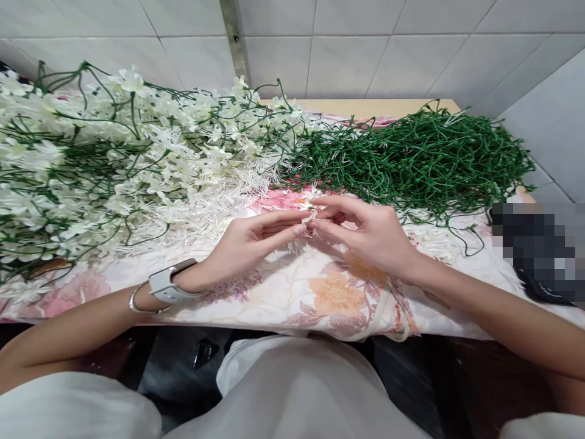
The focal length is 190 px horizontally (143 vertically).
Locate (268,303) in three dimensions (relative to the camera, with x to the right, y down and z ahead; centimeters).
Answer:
(-3.0, 13.4, 23.0)

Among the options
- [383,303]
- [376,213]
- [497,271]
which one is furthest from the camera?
[497,271]

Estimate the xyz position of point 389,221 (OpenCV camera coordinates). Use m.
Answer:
(0.085, 0.002, 0.173)

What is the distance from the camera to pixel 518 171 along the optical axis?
0.317m

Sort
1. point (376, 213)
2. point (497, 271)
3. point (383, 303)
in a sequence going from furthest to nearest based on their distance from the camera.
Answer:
point (497, 271) > point (383, 303) > point (376, 213)

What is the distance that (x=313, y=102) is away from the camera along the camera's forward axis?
841 mm

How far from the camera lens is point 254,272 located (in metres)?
0.250

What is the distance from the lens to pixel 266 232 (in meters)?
0.220

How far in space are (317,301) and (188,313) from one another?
157 mm

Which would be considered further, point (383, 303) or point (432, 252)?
point (432, 252)

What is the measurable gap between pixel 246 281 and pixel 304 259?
8.5cm

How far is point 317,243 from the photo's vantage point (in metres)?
0.271

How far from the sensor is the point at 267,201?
1.006 feet

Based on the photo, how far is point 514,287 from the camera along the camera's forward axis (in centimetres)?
25.7

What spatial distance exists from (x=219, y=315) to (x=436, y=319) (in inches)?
9.97

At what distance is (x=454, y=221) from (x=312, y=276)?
0.240 metres

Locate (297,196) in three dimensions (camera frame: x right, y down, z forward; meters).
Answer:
(0.007, -0.049, 0.313)

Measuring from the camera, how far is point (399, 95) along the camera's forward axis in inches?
19.37

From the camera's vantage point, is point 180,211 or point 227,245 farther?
point 180,211

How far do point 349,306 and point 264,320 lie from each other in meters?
0.103

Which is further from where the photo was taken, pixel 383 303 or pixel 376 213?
pixel 383 303

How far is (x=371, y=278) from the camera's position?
9.71 inches

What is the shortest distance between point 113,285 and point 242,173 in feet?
0.874
